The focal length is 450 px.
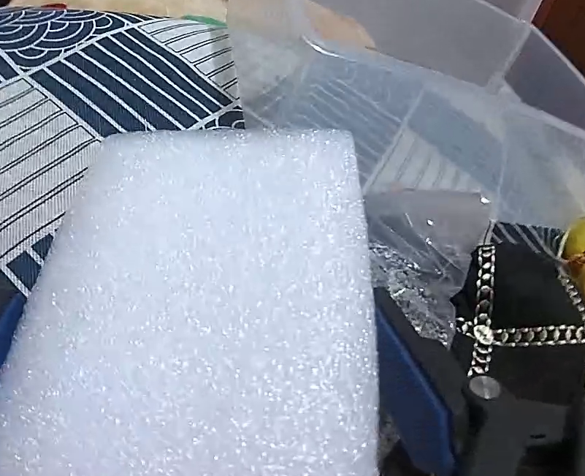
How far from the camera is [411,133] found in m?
0.165

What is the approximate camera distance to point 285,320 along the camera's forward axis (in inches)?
3.56

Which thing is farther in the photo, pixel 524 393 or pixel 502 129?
pixel 502 129

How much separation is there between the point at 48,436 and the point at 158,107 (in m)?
0.150

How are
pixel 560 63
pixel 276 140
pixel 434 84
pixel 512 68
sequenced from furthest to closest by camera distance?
pixel 512 68
pixel 560 63
pixel 434 84
pixel 276 140

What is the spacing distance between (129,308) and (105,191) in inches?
1.42

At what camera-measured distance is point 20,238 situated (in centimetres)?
12.3

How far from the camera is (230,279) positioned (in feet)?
0.312

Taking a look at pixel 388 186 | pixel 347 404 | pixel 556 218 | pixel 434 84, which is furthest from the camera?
pixel 556 218

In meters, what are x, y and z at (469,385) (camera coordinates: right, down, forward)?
(0.036, 0.029, 0.081)

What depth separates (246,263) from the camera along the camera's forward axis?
0.322 ft

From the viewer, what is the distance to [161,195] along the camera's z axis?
0.354 feet

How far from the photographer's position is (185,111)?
0.622 ft

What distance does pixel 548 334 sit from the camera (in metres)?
0.143

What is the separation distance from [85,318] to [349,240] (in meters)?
0.061

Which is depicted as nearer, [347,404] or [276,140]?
[347,404]

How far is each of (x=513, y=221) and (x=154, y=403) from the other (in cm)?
23.0

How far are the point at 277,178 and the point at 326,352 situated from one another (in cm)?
4.8

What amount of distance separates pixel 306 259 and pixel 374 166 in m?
0.090

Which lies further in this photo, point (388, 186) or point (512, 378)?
point (388, 186)

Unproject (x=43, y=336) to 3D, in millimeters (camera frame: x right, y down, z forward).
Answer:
(-50, 22, 82)

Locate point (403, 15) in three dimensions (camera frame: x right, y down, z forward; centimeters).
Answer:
(8.4, -15.0, 28.2)

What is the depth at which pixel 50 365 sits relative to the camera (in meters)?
0.078
